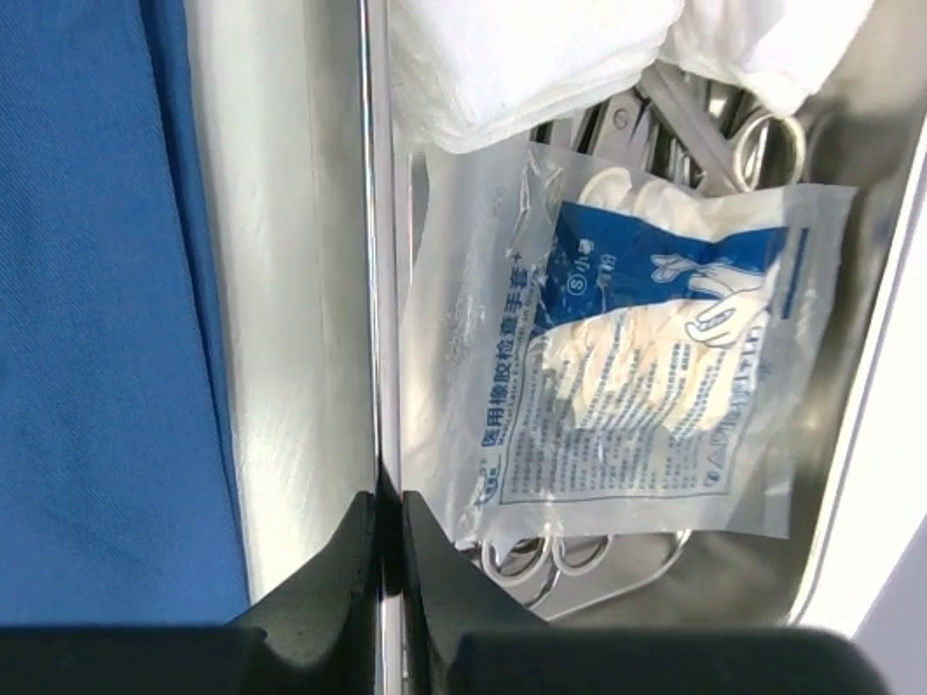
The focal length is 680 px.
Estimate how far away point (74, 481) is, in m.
0.162
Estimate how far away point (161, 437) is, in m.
0.166
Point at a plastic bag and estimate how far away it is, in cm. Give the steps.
Position in the image: (610, 332)
Edges: (585, 535), (640, 172)
Span in the image = √((640 − 585)² + (535 − 172)²) = 367 px
Real span ≈ 9.7 cm
Depth = focal length × real span ÷ span in the image = 680 × 9.7 ÷ 367 = 18.0 cm
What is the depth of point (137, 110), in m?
0.137
